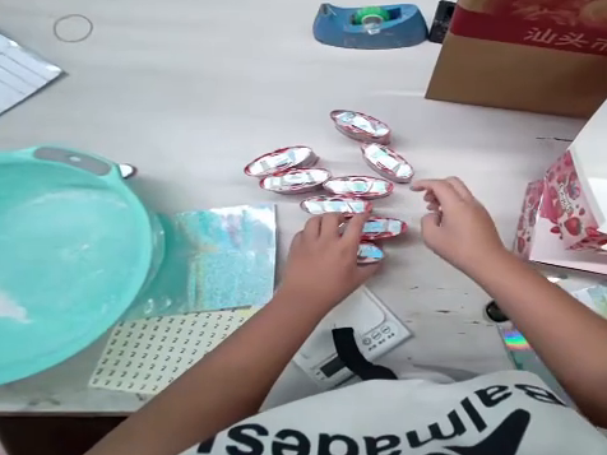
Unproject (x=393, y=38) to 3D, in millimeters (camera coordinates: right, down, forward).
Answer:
(127, -381, 546)

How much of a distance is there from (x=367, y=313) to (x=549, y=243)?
0.264m

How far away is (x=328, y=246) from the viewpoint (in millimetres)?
486

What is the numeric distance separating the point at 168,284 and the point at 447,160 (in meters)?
0.457

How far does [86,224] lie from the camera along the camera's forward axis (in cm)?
67.5

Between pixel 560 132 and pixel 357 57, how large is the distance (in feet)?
1.225

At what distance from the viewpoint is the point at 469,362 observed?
58.4 centimetres

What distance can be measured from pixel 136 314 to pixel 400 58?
0.615 m

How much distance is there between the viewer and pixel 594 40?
0.298 meters

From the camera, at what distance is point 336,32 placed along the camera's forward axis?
56.1 cm

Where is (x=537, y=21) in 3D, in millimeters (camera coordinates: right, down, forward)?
(212, -252, 289)

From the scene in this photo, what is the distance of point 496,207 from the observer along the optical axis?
593mm

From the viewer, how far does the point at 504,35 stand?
0.331 m

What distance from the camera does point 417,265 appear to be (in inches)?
23.13

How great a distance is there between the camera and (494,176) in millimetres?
585

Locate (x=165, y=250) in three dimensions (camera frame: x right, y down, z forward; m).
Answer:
(-0.174, 0.033, 0.660)
